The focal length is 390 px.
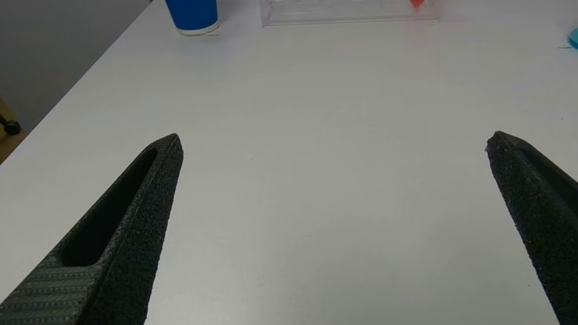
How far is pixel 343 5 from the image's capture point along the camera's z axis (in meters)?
0.52

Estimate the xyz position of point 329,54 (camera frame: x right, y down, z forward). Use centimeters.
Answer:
(4.9, -12.6, 44.9)

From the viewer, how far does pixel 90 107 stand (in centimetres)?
40.9

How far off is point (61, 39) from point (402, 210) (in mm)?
813

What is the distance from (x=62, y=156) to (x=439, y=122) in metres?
0.34

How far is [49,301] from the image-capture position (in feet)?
0.22

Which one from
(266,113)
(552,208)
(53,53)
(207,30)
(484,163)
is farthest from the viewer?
(53,53)

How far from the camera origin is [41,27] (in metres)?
0.79

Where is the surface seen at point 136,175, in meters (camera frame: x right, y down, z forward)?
(-0.039, 0.003, 0.101)

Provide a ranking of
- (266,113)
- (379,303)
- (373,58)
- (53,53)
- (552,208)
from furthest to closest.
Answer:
1. (53,53)
2. (373,58)
3. (266,113)
4. (379,303)
5. (552,208)

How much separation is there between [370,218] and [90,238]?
208 mm

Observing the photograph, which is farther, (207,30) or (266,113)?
(207,30)

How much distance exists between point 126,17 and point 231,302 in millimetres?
694

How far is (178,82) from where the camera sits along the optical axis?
0.43 metres

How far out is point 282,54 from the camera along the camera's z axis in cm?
45.9

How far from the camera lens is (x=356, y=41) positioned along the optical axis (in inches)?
18.40

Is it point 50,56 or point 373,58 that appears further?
point 50,56

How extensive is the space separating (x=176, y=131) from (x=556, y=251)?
327mm

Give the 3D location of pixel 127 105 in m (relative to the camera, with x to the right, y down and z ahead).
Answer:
(-0.165, -0.059, 0.406)

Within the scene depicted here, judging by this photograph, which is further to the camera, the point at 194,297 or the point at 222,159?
the point at 222,159

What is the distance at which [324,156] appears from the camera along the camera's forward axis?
1.040ft

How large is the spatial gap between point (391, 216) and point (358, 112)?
125 mm

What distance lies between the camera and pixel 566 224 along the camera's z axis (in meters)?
0.08
